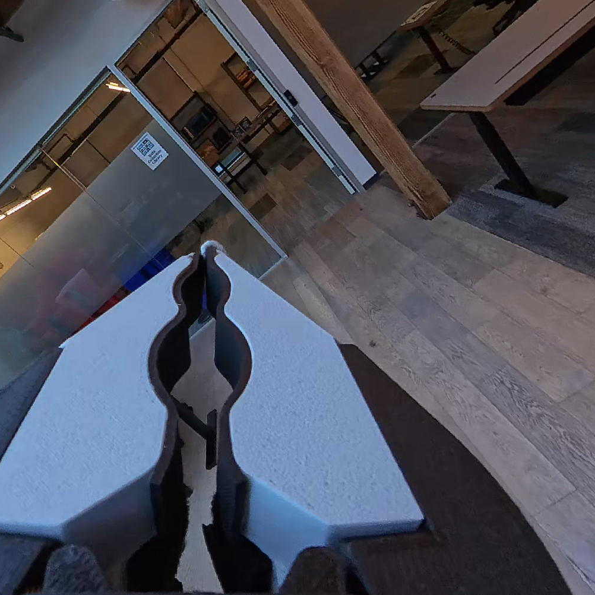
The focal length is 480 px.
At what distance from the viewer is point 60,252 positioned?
4.37 meters

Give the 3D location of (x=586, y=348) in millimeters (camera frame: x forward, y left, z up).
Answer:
(2110, -1082, -204)

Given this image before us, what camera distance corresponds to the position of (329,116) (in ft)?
14.63

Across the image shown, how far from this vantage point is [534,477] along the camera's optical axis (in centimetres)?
185.5

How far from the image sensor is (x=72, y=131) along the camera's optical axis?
13.211 ft

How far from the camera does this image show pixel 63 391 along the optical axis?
0.08m

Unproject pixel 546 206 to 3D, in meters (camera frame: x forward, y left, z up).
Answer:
(2.918, -1.303, 0.486)

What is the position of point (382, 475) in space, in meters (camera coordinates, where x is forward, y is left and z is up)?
(0.074, -0.012, -0.026)

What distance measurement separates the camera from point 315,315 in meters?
3.64

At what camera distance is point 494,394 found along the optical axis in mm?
2204

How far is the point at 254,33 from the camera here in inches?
159.37

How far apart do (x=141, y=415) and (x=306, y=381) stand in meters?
0.03

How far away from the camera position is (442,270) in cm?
308.1
